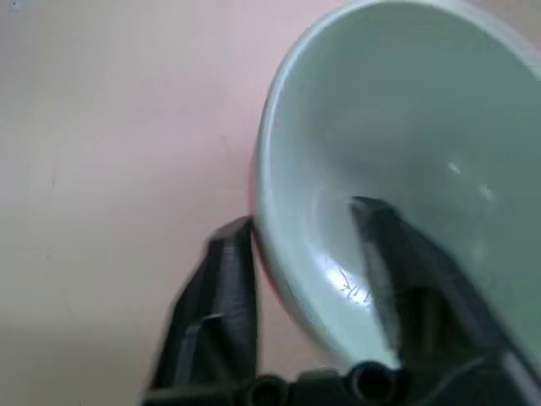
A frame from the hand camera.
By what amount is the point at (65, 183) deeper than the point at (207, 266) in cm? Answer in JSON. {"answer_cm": 6.2}
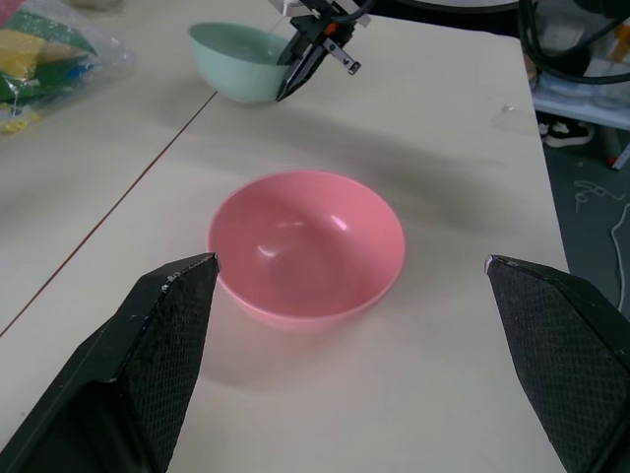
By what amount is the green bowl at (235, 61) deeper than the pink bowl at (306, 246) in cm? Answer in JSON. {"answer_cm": 6.8}
